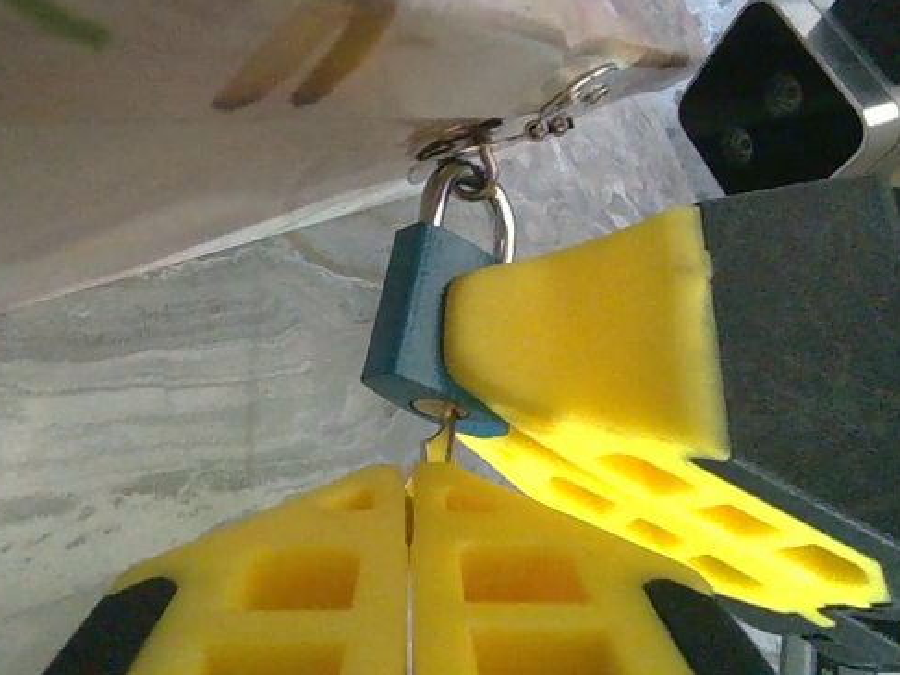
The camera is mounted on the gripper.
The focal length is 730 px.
[request] What is the projected distance from the fingertips to the tiny dark blue-green padlock at pixel (413, 322) along the approach direction?
[reply] ~0.020 m
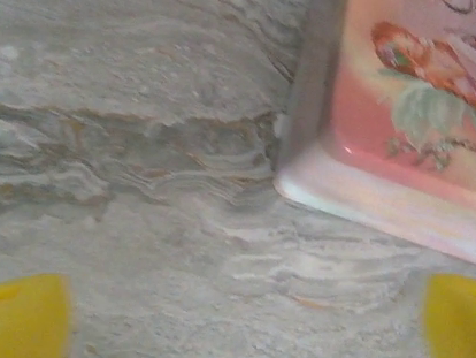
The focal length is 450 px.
[request] What is the projected distance from the fingertips to the pink floral box at pixel (452, 94) along the approach direction?
[reply] ~0.159 m
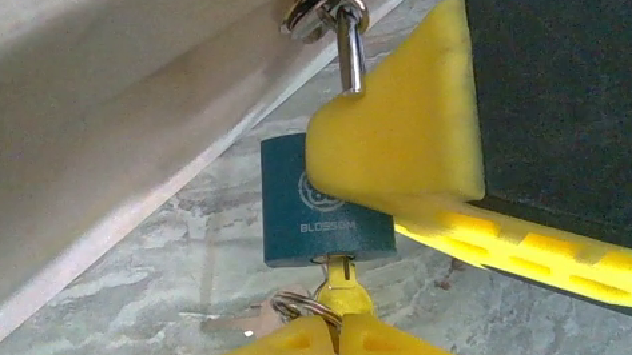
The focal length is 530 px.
[request] What is the projected distance from the fingertips to the key at pixel (346, 291) along the approach direction?
[reply] ~0.007 m
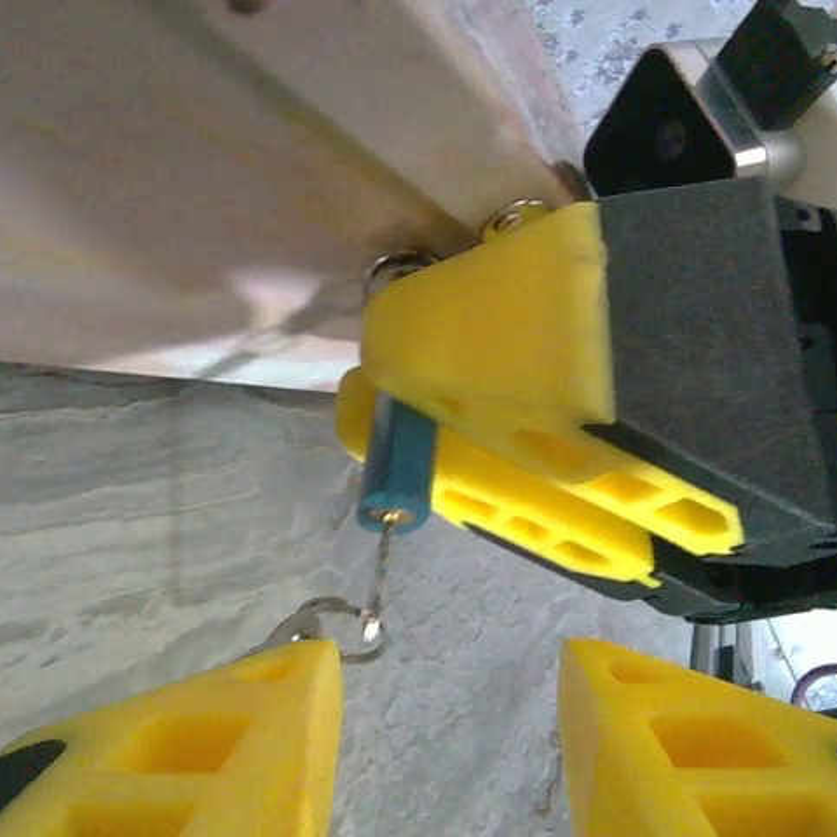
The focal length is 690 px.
[request] What is the projected distance from the fingertips to the padlock at pixel (396, 457) along the approach direction?
[reply] ~0.022 m
